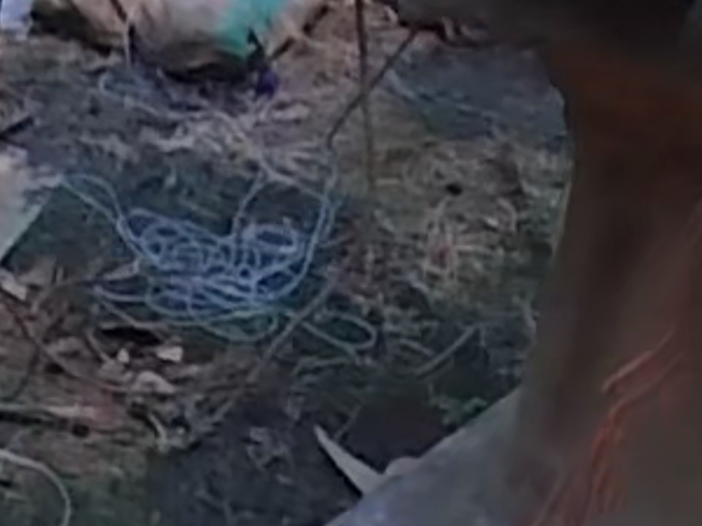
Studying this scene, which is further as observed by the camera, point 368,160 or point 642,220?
point 368,160

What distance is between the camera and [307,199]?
1241mm

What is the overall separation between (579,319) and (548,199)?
65.1 centimetres

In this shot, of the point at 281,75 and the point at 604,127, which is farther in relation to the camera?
the point at 281,75

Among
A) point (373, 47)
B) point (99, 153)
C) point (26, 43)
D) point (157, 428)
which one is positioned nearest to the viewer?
point (157, 428)

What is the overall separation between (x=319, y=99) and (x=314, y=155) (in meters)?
0.172

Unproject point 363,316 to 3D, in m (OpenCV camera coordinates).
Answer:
(0.010, 0.042, 1.094)

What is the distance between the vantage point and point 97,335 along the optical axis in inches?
37.80

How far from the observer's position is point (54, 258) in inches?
41.14

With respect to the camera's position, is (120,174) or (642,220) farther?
(120,174)

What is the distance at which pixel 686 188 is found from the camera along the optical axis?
0.597 m

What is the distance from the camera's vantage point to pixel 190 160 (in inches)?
50.23

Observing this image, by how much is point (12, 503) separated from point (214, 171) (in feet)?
1.717

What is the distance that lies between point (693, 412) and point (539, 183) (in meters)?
0.700

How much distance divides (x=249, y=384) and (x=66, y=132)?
42.4 cm

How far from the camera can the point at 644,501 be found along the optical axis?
67.3cm

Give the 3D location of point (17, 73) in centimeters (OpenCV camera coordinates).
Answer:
(-35.1, -19.9, 139.1)

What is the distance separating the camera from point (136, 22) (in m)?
1.474

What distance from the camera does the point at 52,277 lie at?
1.027m

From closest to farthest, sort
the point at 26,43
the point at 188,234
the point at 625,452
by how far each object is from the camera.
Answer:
the point at 625,452 → the point at 188,234 → the point at 26,43

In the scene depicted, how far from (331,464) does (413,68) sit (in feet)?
2.132

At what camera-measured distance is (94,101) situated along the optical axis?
4.419ft

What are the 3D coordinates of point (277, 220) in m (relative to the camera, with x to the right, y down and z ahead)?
(-0.065, -0.037, 1.196)
